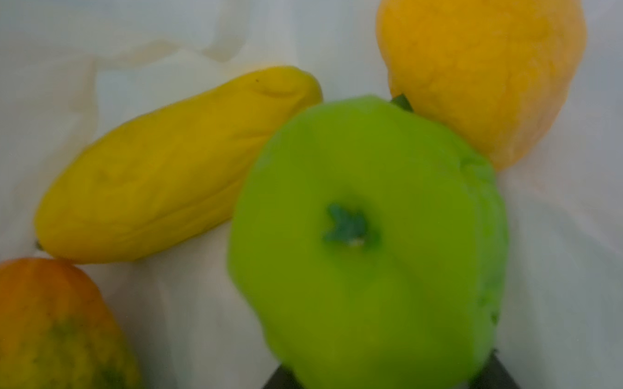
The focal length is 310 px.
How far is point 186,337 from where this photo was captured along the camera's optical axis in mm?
137

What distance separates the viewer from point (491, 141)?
74 mm

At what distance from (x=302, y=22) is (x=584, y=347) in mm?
212

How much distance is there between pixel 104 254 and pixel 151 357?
0.133 ft

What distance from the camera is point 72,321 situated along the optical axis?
4.61 inches

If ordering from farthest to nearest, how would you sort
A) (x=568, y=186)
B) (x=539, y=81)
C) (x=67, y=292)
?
1. (x=67, y=292)
2. (x=568, y=186)
3. (x=539, y=81)

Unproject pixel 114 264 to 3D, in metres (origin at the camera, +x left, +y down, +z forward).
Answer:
(0.084, 0.029, 0.168)

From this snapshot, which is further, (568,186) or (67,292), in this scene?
(67,292)

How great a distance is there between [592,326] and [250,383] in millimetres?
115

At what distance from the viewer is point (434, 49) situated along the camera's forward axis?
74mm

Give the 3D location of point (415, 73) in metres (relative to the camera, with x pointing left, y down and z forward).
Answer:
(-0.028, -0.031, 0.078)

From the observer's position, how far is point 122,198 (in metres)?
0.128

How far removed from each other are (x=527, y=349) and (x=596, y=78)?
0.111m

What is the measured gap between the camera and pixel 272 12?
22.0 centimetres

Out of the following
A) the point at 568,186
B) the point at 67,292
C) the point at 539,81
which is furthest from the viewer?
the point at 67,292

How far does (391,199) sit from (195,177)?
8.5 cm

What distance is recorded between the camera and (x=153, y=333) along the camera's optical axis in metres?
0.144

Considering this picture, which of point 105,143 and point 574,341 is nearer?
point 574,341

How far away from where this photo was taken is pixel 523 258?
0.095m

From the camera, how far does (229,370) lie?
4.89 inches

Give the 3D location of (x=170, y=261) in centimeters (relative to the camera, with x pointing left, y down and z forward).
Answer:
(5.7, 2.7, 15.6)

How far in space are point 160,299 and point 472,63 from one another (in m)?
0.146
